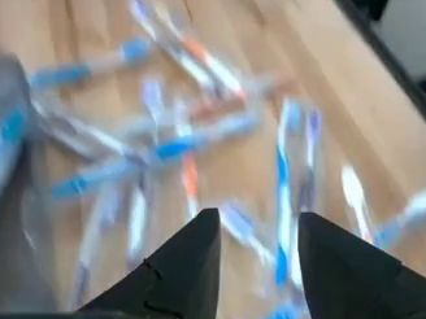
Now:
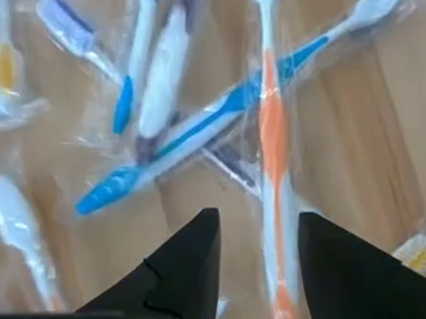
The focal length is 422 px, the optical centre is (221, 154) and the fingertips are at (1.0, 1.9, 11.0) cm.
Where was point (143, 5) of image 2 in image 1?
[283, 209]
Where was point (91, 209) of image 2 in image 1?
out of view
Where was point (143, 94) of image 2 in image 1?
[291, 260]
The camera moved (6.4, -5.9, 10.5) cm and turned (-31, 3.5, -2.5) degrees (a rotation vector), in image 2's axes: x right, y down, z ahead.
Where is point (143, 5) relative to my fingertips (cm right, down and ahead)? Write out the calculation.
Same point in image 1: (283, 209)
Lens distortion: small
Corrected for the turn = (283, 209) rotated by (31, -3.5, 2.5) degrees = (263, -27)
Parallax in x = 263 − 143 = 120 px
Pixels from centre = 263 − 221 = 42 px
Depth = (focal length × move right − pixels from centre × move ahead) ÷ parallax = (422 × 6.4 − 42 × 10.5) ÷ 120 = (2700.8 − 441) ÷ 120 = 2259.8 ÷ 120 = 18.8 cm
Right of the camera = (x − centre x) × depth ÷ focal length = (143 − 221) × 18.8 ÷ 422 = -3.5 cm
Down from the camera = (y − centre y) × depth ÷ focal length = (5 − 154) × 18.8 ÷ 422 = -6.6 cm
Offset = (right, down, depth) − fingertips = (-3.5, -6.6, 18.8) − (1.0, 1.9, 11.0) = (-4.5, -8.5, 7.8) cm
Between the fingers? no
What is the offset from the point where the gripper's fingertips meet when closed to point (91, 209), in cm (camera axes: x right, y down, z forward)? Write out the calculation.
Same point in image 1: out of view, so can't triangulate
Estimated depth ≈ 17.6 cm
Right of the camera = (x − centre x) × depth ÷ focal length = (91 − 221) × 17.6 ÷ 422 = -5.4 cm
Down from the camera = (y − centre y) × depth ÷ focal length = (209 − 154) × 17.6 ÷ 422 = 2.3 cm
Offset = (right, down, depth) − fingertips = (-5.4, 2.3, 17.6) − (1.0, 1.9, 11.0) = (-6.4, 0.4, 6.6) cm
Between the fingers? no
